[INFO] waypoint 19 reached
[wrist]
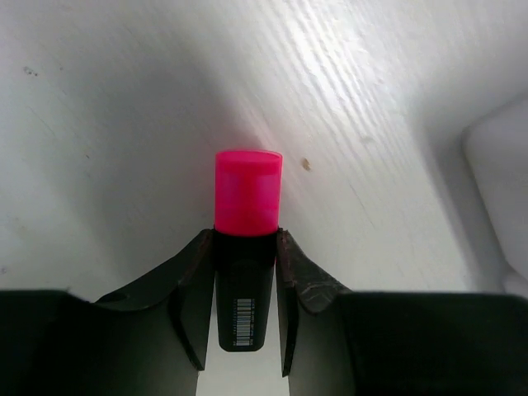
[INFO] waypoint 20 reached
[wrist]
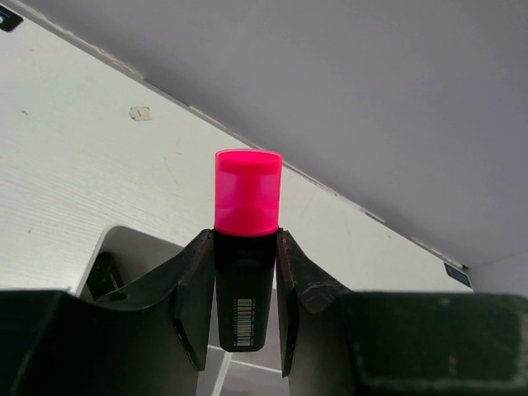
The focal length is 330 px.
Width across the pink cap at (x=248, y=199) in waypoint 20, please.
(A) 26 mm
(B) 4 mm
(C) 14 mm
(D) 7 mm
A

